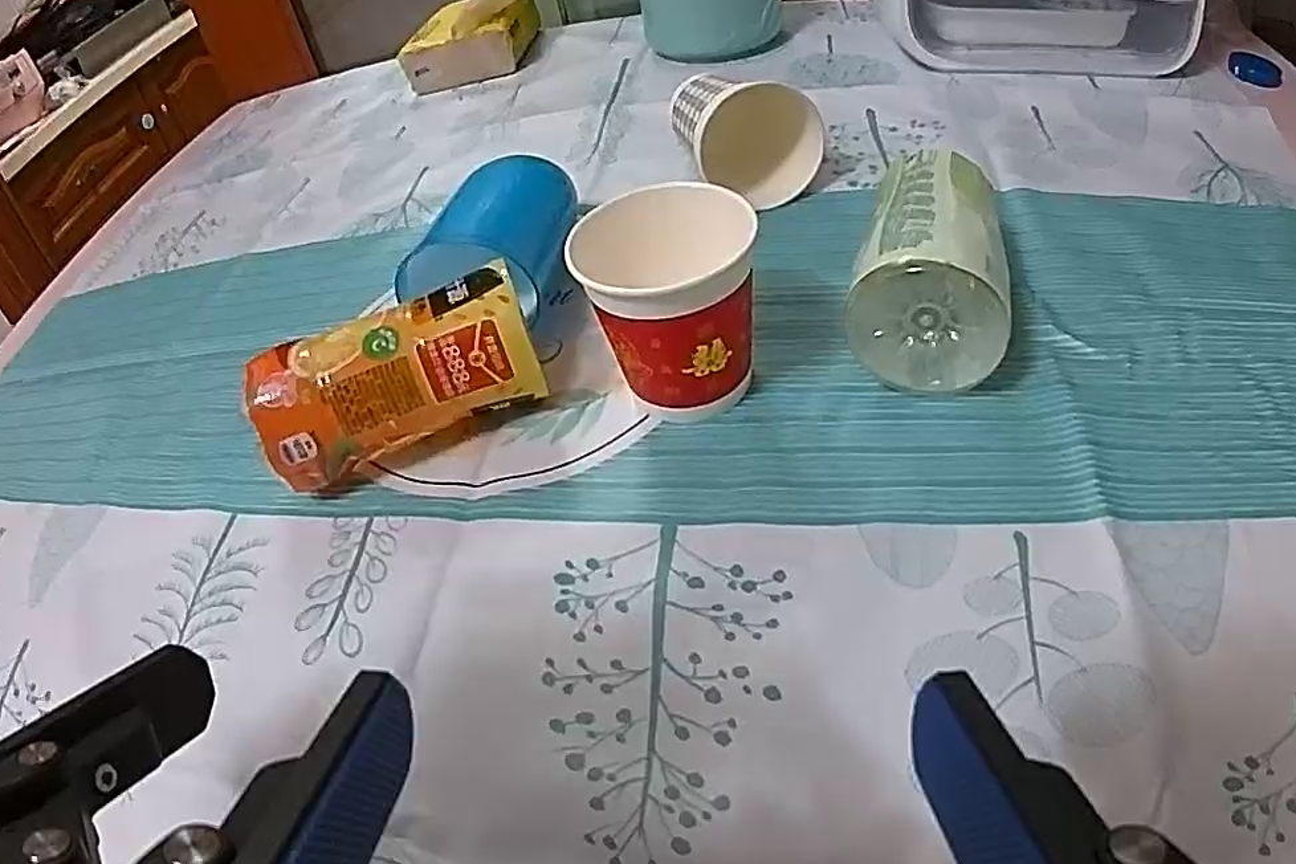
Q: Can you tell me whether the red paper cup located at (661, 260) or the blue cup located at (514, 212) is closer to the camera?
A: The red paper cup
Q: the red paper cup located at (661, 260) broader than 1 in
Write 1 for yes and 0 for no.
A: 1
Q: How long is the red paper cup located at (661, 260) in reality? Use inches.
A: 3.5 in
